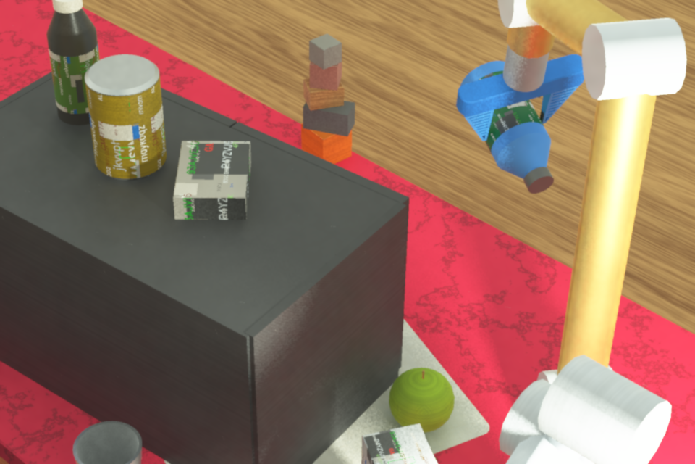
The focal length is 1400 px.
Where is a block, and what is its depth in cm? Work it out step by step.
Pixel: (322, 96)
Opposite edges: (303, 94), (343, 94)
Size in the image = 343 - 303 = 40 px
Physical size ≈ 5.2 cm
Distance = focal length × physical size / size in the image = 1400 × 5.2 / 40 = 182.0 cm
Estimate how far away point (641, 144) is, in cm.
119.3
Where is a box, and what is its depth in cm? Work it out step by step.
Pixel: (213, 180)
Opposite edges: (176, 180), (249, 180)
Size in the image = 249 - 176 = 73 px
Physical size ≈ 7.3 cm
Distance = focal length × physical size / size in the image = 1400 × 7.3 / 73 = 140.0 cm
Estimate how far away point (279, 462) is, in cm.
139.8
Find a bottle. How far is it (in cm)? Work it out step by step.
Pixel: (72, 59)
Opposite edges: (51, 64), (99, 58)
Size in the image = √((99 - 51)² + (64 - 58)²) = 48 px
Physical size ≈ 5.1 cm
Distance = focal length × physical size / size in the image = 1400 × 5.1 / 48 = 148.7 cm
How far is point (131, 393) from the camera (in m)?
1.44
